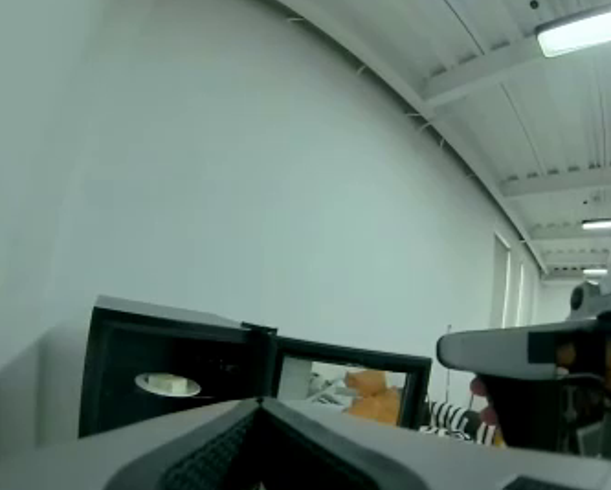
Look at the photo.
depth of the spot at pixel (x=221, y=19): 117.7 centimeters
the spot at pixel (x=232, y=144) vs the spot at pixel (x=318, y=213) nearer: the spot at pixel (x=232, y=144)
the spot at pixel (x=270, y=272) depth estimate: 121.7 centimeters
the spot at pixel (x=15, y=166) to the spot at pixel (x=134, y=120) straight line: 46.6 centimeters
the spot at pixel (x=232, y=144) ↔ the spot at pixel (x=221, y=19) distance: 72.9 centimeters
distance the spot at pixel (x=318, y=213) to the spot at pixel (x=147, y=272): 86.5 centimeters
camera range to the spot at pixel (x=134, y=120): 90.0 centimeters
